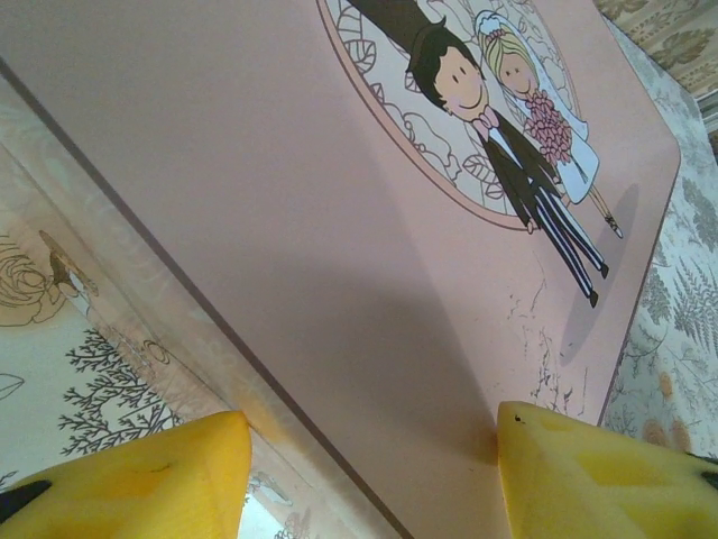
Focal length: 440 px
- TCP to the tin seen at (337, 224) along tool axis: 0.011 meters
